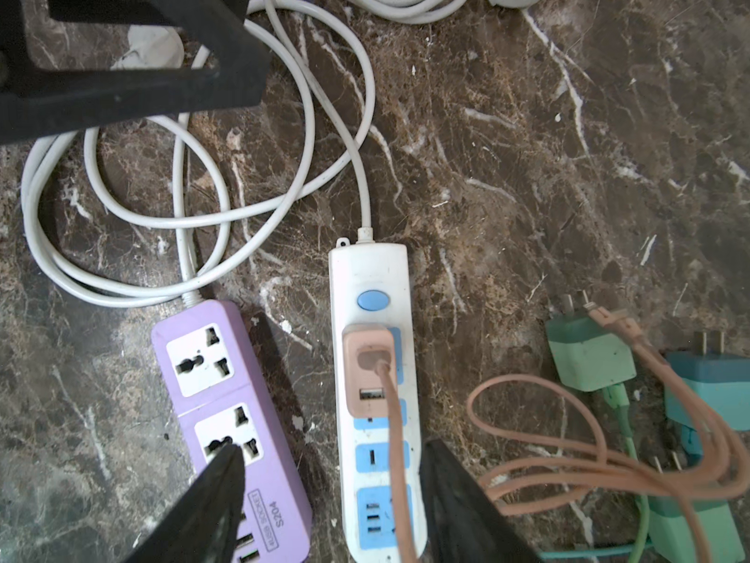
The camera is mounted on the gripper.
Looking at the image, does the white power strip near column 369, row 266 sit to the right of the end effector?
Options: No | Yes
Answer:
Yes
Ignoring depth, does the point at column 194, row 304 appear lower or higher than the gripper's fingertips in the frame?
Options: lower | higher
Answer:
higher
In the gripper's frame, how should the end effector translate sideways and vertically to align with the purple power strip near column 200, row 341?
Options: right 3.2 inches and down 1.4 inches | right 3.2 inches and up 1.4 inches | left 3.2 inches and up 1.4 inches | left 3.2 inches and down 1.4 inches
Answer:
left 3.2 inches and down 1.4 inches
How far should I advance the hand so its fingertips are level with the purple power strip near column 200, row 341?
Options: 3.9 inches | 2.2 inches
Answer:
3.9 inches
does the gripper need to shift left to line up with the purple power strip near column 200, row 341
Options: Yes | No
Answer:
Yes
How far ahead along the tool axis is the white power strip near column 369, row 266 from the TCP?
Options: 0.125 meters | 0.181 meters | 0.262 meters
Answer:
0.125 meters
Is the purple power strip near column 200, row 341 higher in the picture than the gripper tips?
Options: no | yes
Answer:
yes
